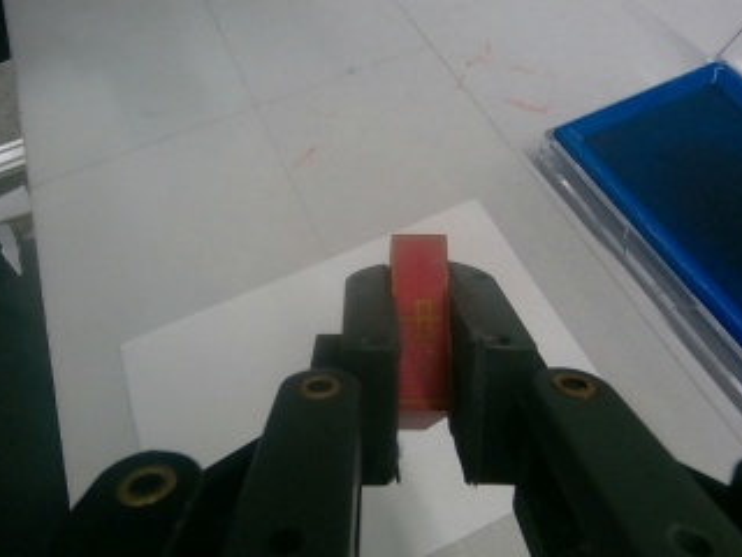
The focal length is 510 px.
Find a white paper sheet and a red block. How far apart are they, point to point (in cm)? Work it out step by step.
White paper sheet: pixel (209, 365), depth ~ 17.8 cm
Red block: pixel (420, 263), depth ~ 10.1 cm
Difference in the image plane ~ 7.5 cm
Depth difference = 17.8 - 10.1 = 7.7 cm
Total distance = sqrt(difference in the image plane**2 + depth difference**2) = sqrt(7.5**2 + 7.7**2) = 10.7 cm
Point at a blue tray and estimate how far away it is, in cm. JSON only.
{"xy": [733, 191], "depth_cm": 18.1}
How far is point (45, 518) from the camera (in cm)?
17.1
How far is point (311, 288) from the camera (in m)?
0.190
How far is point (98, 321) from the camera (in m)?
0.189
